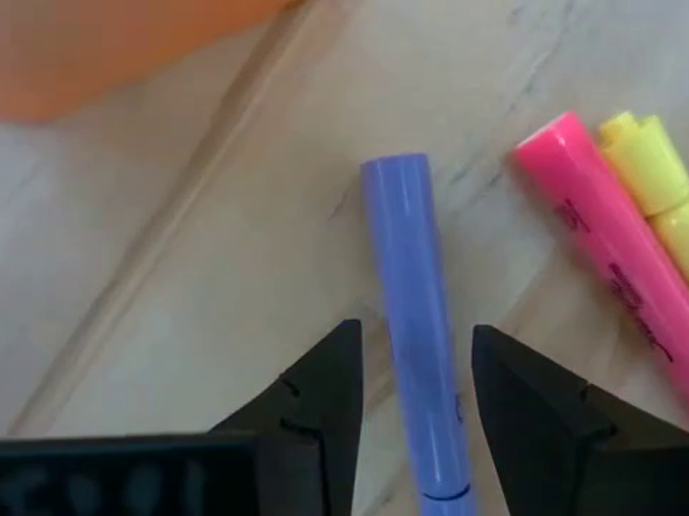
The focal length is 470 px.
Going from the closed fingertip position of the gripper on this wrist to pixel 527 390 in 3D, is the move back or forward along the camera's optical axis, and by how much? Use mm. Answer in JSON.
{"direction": "back", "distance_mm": 35}

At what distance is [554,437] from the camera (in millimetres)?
65

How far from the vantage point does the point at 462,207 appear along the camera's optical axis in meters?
0.137

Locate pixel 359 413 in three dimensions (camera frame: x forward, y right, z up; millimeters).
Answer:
(92, 3, -31)

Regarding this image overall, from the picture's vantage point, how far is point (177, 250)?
13.7cm

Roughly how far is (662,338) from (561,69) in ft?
0.275

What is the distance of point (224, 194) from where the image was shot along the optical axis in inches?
5.37

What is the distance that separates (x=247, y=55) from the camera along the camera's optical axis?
0.440 feet

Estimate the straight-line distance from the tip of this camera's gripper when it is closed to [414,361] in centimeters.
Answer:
1.7

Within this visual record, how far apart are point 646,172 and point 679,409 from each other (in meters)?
0.079

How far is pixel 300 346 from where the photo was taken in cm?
13.9

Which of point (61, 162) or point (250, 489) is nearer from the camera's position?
point (250, 489)

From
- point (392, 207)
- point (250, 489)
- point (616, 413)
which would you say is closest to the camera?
point (250, 489)

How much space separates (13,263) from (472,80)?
141 mm

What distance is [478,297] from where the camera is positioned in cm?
13.8

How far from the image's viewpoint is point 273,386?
74mm

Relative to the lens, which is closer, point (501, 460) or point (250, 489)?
point (250, 489)

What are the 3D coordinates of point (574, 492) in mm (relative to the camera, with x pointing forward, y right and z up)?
(60, 31, -32)

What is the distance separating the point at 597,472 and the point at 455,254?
0.286 feet

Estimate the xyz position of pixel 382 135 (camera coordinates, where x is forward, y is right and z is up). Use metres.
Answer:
(0.135, 0.011, 0.036)

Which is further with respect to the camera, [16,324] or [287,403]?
[16,324]

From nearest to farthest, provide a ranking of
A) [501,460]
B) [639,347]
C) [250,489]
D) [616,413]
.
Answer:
[250,489]
[616,413]
[501,460]
[639,347]

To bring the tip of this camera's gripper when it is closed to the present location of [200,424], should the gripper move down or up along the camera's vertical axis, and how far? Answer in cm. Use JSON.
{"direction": "down", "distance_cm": 3.0}

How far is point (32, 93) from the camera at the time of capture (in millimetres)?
123

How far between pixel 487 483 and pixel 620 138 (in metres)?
0.110

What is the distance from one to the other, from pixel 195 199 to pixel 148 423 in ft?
0.221

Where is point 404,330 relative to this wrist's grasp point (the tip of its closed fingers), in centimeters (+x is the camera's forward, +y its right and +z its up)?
(1.4, -0.3, 0.1)
